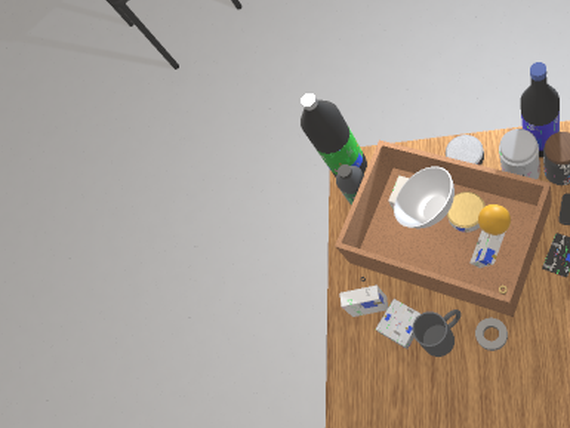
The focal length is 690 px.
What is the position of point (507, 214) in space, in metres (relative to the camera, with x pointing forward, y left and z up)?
(1.353, -0.443, 0.000)

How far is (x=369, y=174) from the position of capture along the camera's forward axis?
59.08 inches

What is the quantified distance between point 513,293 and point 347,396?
416 mm

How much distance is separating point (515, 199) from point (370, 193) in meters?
0.317

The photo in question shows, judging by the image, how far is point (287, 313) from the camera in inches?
96.69

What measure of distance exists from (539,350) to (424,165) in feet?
1.514

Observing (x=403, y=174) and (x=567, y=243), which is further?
(x=403, y=174)

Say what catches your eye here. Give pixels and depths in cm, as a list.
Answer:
- bottle (330, 134): 144.5 cm
- mug (434, 330): 144.1 cm

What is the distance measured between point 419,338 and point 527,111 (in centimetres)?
50.6

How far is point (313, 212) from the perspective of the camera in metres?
2.568

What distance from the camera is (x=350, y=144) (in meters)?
1.523

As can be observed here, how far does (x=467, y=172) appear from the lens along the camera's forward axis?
1453 mm

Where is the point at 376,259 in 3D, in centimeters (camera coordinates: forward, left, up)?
(142.2, -19.0, -9.5)

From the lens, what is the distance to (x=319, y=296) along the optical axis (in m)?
2.437

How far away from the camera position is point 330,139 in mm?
1462

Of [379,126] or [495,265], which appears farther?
[379,126]

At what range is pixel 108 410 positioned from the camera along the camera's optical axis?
2565 mm
